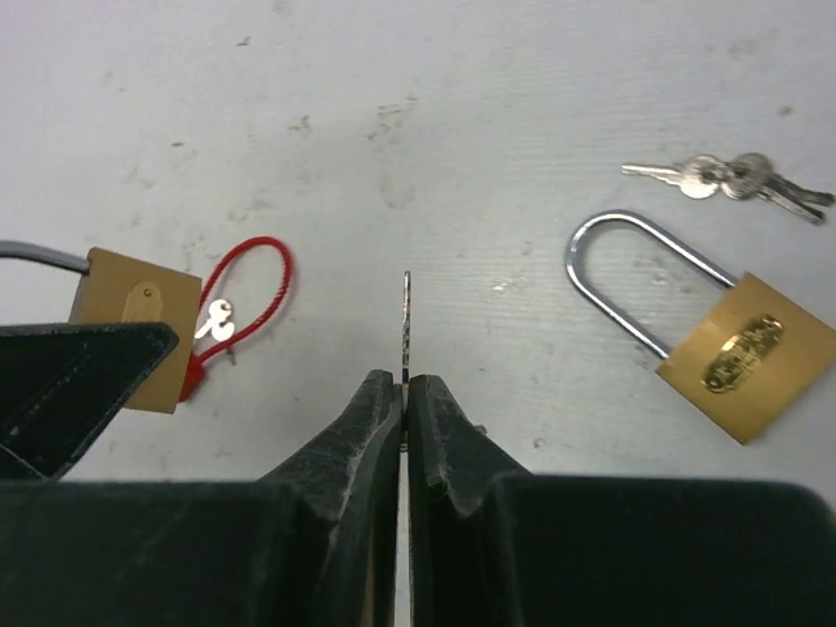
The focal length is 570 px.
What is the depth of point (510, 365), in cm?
29.1
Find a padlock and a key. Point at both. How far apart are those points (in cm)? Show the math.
Padlock: at (759, 349), depth ≈ 22.5 cm
Key: at (751, 179), depth ≈ 24.5 cm
Offset across the image ≈ 7.3 cm
Depth offset = 24.5 − 22.5 = 2.0 cm
Distance = √(offset across the image² + depth offset²) = √(7.3² + 2.0²) = 7.6 cm
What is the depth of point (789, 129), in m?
0.24
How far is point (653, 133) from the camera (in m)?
0.27
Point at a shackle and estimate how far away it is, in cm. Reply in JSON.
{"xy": [613, 218], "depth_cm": 26.8}
